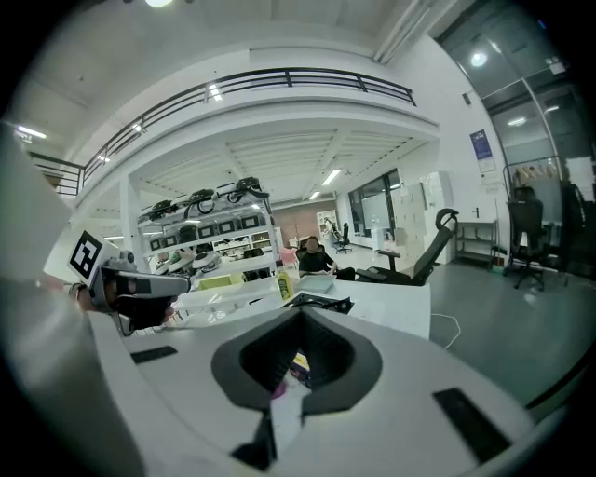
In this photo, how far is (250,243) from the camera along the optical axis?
6.52 metres

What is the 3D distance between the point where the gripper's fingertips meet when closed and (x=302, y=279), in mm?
720

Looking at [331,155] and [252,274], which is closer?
[252,274]

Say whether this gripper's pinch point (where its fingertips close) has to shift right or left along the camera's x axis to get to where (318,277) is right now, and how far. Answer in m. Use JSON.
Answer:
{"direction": "right", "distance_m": 0.105}

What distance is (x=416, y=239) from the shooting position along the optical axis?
2.51 metres

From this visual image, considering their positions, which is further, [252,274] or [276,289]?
[252,274]

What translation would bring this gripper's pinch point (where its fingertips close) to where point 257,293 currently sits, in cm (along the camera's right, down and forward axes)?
(-53.9, 61.1, 151.7)

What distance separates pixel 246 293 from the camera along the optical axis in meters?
1.68

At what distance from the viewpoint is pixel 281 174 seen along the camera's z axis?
368.3 cm

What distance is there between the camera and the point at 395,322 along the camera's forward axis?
339mm

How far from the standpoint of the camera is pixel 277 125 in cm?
141.5

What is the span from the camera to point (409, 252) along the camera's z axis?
275.9 cm

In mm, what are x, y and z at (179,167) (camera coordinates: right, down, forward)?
(-2286, -1355, 1953)

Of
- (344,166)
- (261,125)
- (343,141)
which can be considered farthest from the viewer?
(344,166)

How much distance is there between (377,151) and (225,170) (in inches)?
143.64

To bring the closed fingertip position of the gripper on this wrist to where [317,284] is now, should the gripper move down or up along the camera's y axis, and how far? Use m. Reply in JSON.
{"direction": "down", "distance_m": 0.192}

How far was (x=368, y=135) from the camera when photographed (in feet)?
7.42

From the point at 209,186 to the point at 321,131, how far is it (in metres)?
3.02

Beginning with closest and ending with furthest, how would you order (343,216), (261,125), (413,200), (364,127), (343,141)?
(261,125)
(364,127)
(343,141)
(413,200)
(343,216)

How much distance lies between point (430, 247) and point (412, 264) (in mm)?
2298

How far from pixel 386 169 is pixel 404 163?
72.3 cm

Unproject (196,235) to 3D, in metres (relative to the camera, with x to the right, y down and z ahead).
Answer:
(-1.424, -0.062, 1.632)

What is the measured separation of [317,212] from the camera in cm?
585.0

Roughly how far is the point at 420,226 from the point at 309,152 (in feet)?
9.19

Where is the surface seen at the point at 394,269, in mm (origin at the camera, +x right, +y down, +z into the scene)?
(979, 317, 1321)

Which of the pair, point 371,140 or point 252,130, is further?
point 371,140

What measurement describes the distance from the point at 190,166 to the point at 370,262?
4.69m
